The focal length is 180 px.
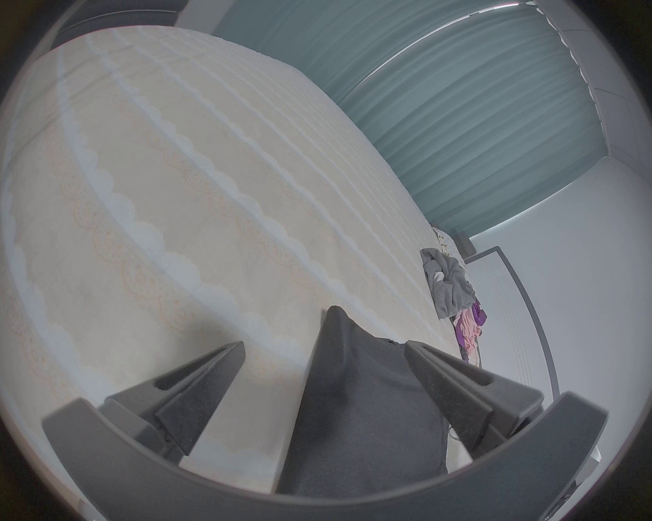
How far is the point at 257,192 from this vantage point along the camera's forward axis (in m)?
0.147

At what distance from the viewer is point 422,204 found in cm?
143.2

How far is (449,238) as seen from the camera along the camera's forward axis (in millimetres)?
1127

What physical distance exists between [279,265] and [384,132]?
1494 mm

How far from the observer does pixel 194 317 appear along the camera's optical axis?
80 mm

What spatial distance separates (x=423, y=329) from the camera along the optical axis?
29.3 centimetres

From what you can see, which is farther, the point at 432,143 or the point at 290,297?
the point at 432,143

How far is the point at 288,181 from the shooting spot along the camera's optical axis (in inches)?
7.32

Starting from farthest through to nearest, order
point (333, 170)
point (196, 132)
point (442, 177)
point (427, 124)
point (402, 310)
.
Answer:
point (442, 177)
point (427, 124)
point (333, 170)
point (402, 310)
point (196, 132)

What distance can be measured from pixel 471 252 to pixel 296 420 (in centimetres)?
179.2

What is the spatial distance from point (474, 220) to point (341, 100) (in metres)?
1.582

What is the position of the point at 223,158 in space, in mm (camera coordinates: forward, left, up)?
(133, 92, 93)

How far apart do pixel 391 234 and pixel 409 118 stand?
1290mm

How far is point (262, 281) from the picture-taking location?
4.69 inches

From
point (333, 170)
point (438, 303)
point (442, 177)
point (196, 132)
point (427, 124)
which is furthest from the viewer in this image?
point (442, 177)

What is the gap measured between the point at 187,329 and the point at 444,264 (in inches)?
23.40

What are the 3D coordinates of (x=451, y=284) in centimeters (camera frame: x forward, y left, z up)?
(40.9, -34.1, -6.2)

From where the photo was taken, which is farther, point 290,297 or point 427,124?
point 427,124

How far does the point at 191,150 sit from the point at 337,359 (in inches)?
8.10

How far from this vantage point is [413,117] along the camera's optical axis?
992 millimetres

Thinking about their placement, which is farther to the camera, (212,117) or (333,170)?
(333,170)

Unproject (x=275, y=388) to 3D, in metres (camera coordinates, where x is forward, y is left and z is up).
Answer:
(0.093, 0.030, -0.079)

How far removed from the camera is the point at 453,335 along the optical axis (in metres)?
0.478
